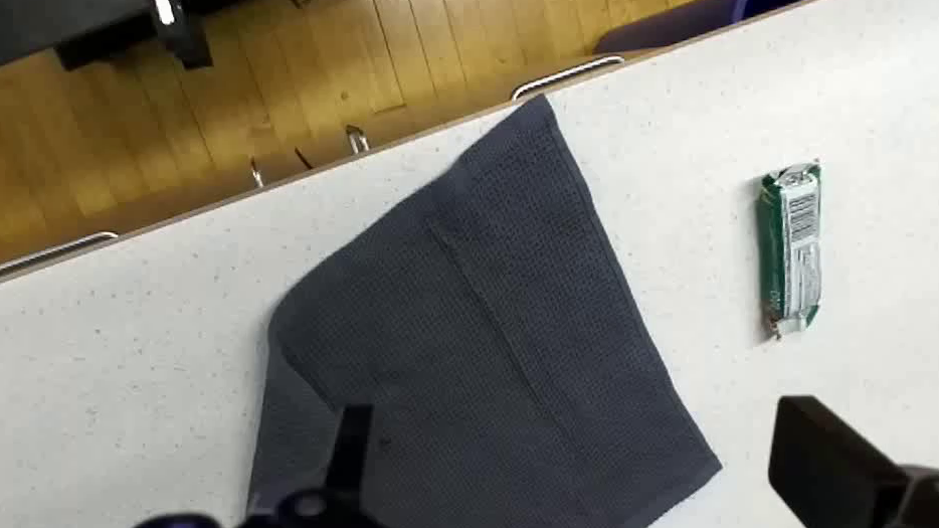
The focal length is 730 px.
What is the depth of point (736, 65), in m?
0.514
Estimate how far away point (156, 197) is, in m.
1.255
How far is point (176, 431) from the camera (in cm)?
50.0
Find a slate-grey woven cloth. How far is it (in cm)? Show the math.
Location: (482, 335)
Edges: (251, 489), (636, 306)
Size in pixels = √((636 − 251)² + (489 − 306)²) = 426 px
Real size ≈ 31.0 cm
Depth = focal length × real size ÷ size in pixels = 730 × 31.0 ÷ 426 = 53.1 cm
